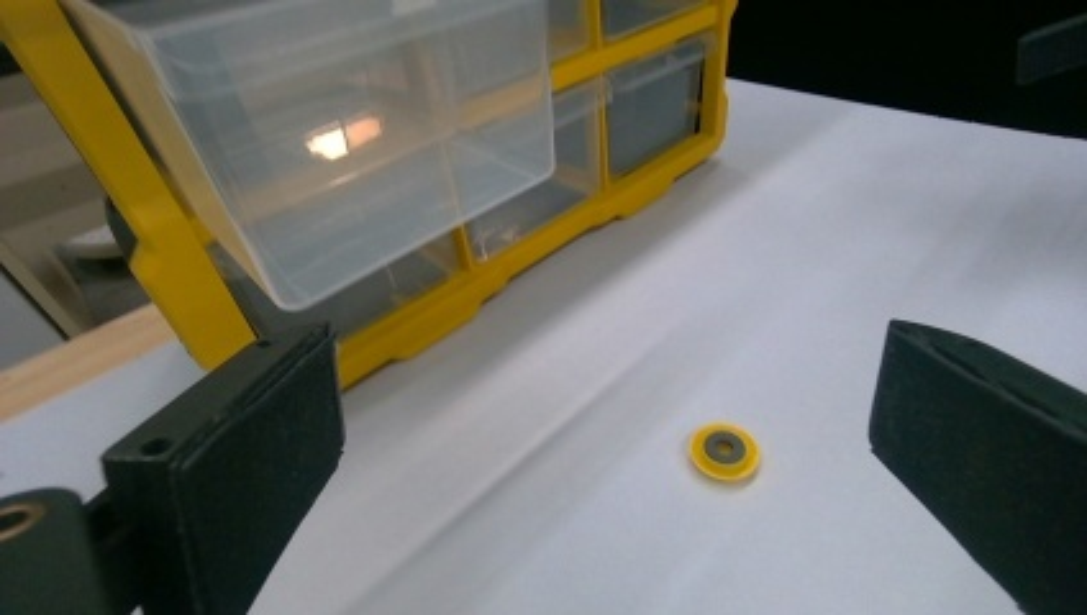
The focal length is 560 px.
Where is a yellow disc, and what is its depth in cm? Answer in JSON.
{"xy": [721, 444], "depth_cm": 24.7}
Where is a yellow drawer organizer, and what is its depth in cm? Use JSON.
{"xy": [639, 49], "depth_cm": 35.1}
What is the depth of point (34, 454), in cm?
29.2
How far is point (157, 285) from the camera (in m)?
0.212
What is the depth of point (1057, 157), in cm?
40.3
